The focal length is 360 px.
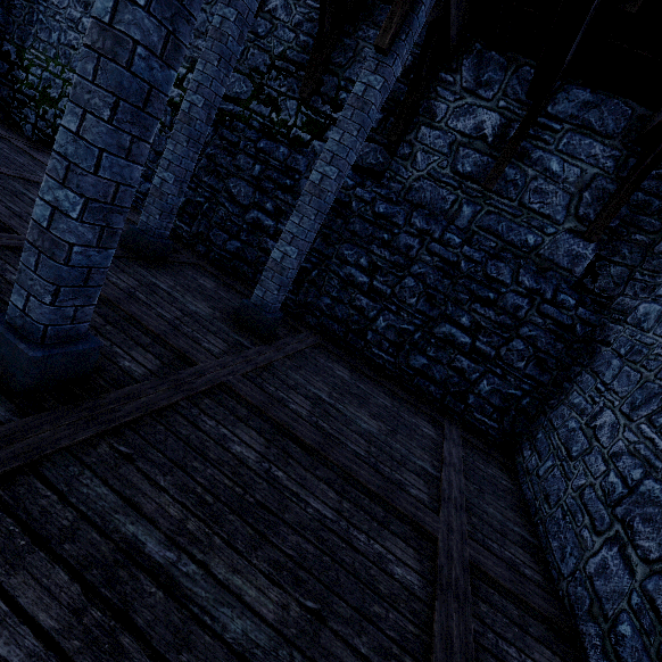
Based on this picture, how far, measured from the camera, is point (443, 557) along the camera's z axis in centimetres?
317

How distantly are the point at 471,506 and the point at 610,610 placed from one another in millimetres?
1464

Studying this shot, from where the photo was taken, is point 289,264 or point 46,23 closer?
point 289,264

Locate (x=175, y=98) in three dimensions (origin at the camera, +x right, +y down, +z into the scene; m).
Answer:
(-3.63, -5.43, 8.61)

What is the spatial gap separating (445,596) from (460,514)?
1.26 meters

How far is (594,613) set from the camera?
3115 millimetres

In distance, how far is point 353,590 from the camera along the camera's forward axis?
247 centimetres

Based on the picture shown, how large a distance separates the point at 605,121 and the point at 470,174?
2.17 meters

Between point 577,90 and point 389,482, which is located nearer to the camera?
point 389,482

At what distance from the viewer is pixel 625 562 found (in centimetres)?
314

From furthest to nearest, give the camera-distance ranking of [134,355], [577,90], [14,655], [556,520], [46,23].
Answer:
1. [46,23]
2. [577,90]
3. [556,520]
4. [134,355]
5. [14,655]

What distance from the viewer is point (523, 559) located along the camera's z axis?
12.6 feet

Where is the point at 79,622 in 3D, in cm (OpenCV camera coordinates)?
(-114, 132, 163)

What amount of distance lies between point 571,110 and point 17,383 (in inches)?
325

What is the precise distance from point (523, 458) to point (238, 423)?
16.5 feet

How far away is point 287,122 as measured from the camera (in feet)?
25.7

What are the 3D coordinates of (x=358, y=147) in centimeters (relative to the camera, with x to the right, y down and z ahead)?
(39, -257, 513)

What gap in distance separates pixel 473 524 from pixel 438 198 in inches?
219

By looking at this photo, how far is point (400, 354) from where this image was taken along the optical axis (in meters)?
7.03

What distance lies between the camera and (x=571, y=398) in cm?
578

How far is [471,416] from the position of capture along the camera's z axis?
666 cm

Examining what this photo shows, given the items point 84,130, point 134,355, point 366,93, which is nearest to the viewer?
point 84,130

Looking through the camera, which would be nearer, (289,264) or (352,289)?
(289,264)
